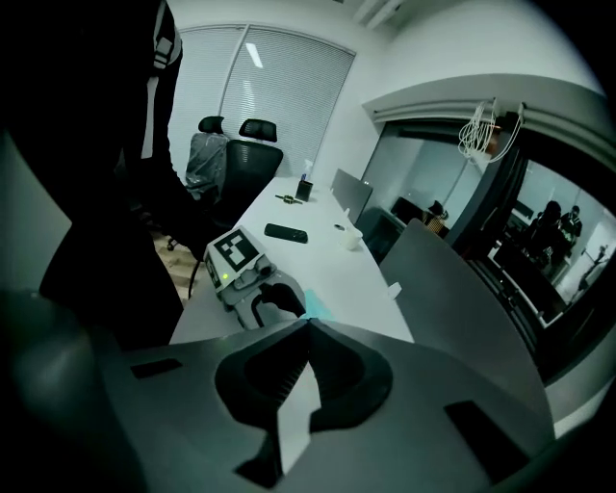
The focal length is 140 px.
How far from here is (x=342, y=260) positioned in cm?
53.9

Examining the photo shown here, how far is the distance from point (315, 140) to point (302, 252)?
1.453m

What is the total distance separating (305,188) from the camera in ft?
2.991

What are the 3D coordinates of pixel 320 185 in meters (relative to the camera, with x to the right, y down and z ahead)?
(0.134, -0.686, 1.542)

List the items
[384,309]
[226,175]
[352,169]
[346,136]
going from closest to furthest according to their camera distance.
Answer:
[384,309]
[226,175]
[346,136]
[352,169]

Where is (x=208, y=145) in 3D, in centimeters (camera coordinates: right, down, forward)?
(-96.8, -97.5, 106.8)

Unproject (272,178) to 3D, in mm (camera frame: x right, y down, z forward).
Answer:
(-336, -638, 1262)

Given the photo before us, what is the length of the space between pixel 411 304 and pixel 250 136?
160.3 cm

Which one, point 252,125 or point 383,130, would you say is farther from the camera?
point 383,130

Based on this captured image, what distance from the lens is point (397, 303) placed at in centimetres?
43.4

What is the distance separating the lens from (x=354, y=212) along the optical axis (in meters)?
0.855

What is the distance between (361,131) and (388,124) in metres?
0.343

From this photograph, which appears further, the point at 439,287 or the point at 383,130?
the point at 383,130

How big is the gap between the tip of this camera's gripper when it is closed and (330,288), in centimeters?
32.2

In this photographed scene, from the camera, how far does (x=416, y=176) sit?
4.064 ft

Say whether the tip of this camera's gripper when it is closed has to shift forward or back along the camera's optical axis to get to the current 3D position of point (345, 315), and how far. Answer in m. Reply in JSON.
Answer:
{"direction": "forward", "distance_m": 0.246}

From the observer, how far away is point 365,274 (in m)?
0.511

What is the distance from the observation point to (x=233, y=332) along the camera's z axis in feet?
0.789

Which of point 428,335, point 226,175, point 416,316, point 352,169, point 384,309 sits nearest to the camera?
point 428,335

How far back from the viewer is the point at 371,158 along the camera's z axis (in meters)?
1.494

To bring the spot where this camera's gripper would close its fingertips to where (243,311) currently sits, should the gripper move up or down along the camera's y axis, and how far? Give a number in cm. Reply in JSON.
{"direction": "down", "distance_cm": 4.0}

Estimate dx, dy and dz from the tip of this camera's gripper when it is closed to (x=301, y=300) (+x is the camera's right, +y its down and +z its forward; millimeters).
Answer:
(-6, 41, 139)

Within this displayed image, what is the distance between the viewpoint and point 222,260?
18.0cm

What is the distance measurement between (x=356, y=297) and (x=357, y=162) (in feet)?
5.411

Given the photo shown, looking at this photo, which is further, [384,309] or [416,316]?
[384,309]

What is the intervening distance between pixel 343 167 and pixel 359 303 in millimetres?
1610

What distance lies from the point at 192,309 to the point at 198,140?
1683 millimetres
